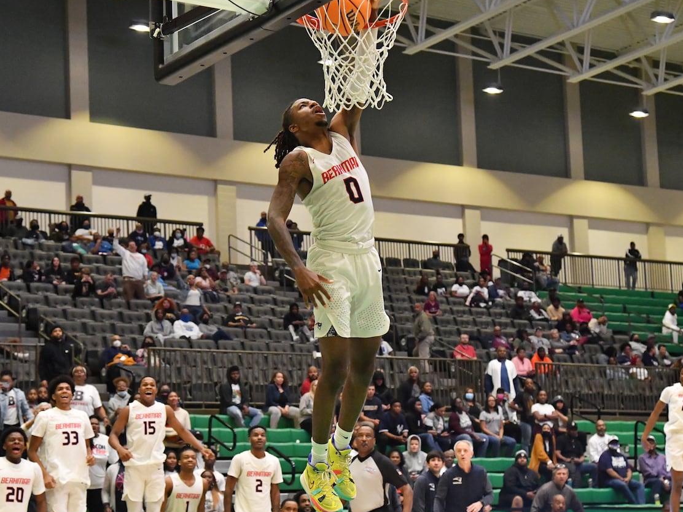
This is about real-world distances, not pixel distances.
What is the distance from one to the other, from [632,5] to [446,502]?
14515 mm

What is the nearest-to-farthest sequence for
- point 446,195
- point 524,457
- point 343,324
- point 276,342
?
point 343,324, point 524,457, point 276,342, point 446,195

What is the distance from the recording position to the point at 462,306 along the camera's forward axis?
25.4 meters

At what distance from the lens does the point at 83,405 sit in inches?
531

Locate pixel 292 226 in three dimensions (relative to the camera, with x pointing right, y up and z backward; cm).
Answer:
(-112, 66, -2556)

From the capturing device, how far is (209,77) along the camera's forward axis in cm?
2863

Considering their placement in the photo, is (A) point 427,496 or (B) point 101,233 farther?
(B) point 101,233

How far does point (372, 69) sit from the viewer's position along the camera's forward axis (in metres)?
6.42

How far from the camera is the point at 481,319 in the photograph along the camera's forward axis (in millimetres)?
24709

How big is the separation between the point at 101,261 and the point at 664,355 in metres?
12.0

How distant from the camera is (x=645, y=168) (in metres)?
34.7

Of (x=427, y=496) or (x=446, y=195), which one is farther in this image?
(x=446, y=195)

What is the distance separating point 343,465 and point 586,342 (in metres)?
19.9

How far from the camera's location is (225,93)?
1123 inches

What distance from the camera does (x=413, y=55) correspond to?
1224 inches

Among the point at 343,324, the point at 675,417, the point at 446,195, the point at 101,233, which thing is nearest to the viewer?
the point at 343,324

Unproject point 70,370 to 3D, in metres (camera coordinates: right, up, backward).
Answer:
(-3.82, -1.62, -15.82)

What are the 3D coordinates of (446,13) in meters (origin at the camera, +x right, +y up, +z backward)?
(2.78, 6.46, -30.10)

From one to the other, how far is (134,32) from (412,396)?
554 inches

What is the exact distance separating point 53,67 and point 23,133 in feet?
6.21

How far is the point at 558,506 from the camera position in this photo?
1458cm

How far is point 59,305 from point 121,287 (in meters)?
1.57
